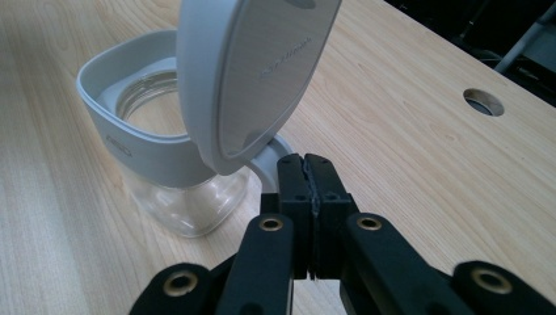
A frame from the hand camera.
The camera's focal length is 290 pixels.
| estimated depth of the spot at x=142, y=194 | 21.1cm |
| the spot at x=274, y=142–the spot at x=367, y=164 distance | 15.2cm |
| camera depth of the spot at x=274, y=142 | 13.4cm |
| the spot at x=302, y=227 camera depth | 7.9cm |
